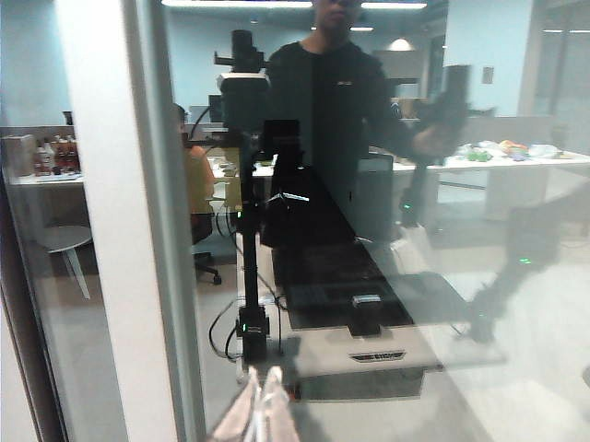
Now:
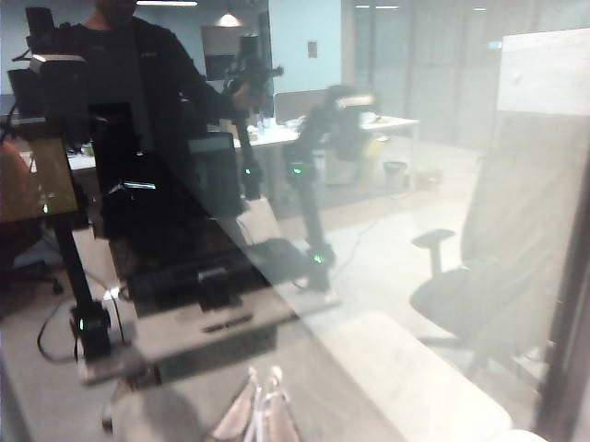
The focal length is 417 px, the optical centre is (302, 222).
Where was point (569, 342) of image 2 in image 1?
out of view
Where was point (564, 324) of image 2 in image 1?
out of view
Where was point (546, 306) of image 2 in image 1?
out of view
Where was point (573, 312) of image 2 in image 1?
out of view
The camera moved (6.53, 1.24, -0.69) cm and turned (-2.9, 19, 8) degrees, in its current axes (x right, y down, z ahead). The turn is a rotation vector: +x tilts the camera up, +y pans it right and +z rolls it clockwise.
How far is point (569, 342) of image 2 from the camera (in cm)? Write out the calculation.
In image 1: out of view, so can't triangulate
Estimated depth ≈ 83.6 cm
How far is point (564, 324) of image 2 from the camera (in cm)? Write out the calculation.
In image 1: out of view, so can't triangulate
Estimated depth ≈ 83.2 cm
